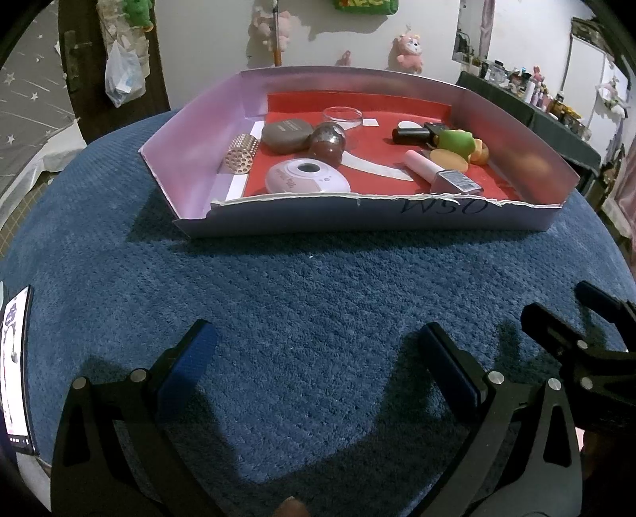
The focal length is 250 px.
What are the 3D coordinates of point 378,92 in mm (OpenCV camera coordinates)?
(81, -209, 260)

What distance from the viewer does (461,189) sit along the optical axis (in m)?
0.147

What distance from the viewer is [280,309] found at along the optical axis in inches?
4.66

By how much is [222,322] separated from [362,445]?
8.7cm

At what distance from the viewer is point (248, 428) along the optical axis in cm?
8.2

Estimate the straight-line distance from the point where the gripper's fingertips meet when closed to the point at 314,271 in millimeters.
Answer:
26

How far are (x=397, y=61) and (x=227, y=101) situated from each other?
140.2 centimetres

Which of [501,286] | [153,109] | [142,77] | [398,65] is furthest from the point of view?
[398,65]

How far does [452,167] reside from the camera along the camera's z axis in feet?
0.581

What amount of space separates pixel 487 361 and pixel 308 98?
316mm

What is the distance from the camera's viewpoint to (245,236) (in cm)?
14.7

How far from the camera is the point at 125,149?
260 millimetres

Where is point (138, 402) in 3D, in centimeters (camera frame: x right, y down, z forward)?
(-5.3, 4.4, 4.9)

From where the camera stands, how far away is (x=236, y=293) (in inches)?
4.85

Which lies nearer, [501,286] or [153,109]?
[501,286]

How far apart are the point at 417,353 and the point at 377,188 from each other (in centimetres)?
12.3

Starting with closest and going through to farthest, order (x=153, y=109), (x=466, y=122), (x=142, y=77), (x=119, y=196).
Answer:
(x=119, y=196)
(x=466, y=122)
(x=142, y=77)
(x=153, y=109)

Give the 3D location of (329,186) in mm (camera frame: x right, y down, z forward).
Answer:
(8, -38, 133)

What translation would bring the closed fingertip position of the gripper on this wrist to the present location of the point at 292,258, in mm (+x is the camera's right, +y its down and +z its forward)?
(-13, -32, 8)

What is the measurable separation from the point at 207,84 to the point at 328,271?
150.7 centimetres

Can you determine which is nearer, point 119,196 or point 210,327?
point 210,327

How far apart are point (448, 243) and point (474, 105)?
0.812 ft

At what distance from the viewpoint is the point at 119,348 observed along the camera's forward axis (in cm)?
9.7

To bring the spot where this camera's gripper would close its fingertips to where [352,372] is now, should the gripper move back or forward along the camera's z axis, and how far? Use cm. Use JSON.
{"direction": "back", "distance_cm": 3.1}

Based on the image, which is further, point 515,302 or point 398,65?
point 398,65

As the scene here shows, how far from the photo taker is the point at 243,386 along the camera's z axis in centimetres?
9.4

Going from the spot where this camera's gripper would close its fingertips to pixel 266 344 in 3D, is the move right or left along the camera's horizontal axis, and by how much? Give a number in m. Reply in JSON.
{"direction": "left", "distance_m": 0.022}
